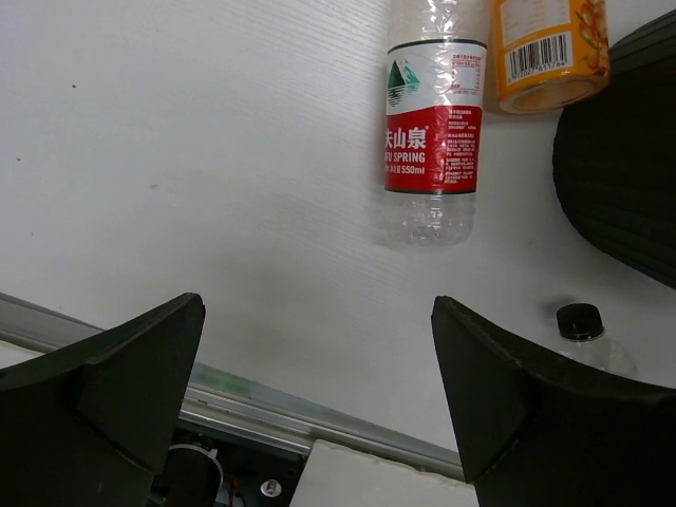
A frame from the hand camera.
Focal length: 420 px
<question>Gripper needs to go left or right to reach the red-labelled bottle at (433,136)?</question>
<answer>right</answer>
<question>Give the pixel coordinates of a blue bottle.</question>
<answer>not in this picture</answer>
